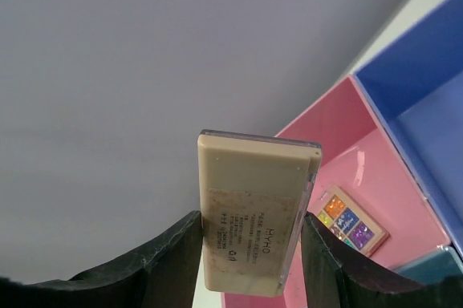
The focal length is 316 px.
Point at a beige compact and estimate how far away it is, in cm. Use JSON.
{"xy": [255, 205], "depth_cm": 13.0}
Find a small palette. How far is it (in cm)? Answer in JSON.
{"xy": [347, 224], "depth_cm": 26.9}
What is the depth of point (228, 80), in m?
0.357
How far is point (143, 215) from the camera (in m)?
0.419
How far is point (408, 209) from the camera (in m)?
0.240
